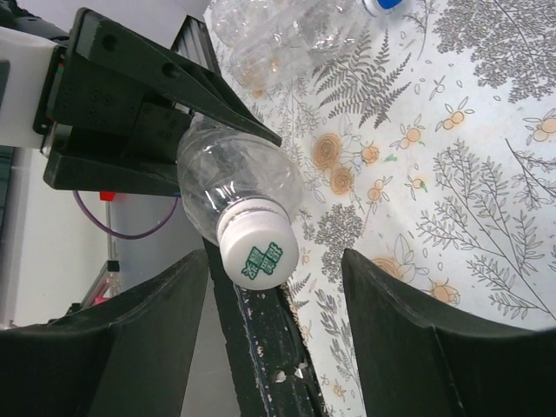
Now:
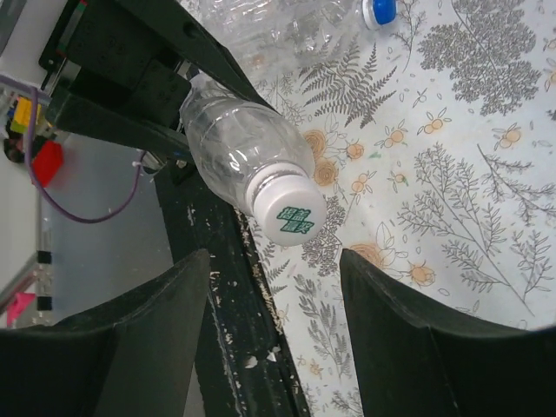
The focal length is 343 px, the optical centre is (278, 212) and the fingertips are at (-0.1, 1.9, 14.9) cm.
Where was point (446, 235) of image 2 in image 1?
[472, 250]
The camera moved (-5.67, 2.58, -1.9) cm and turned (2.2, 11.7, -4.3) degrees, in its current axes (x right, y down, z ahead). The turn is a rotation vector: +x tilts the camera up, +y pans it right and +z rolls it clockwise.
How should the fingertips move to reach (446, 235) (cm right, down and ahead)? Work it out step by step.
Match in image 1: (472, 250)
Lens distortion: small
With the camera's turn undone = (472, 250) rotated by (-2.2, -11.7, 4.3) degrees = (385, 270)
Disparity in x = 385 − 446 = -61 px
Pixels from centre = 385 − 278 = 107 px
Depth = (focal length × move right − pixels from centre × move ahead) ÷ disparity = (343 × (-5.67) − 107 × (-1.9)) ÷ (-61) = (-1944.81 − (-203.3)) ÷ (-61) = -1741.51 ÷ (-61) = 28.5 cm
Right of the camera ≈ 14.2 cm
Down from the camera ≈ 2.0 cm
From the fingertips = (right, down, depth) − fingertips = (14.2, 2.0, 28.5) − (-0.1, 1.9, 14.9) = (14.3, 0.1, 13.6) cm
Is that point where the fingertips would close? no
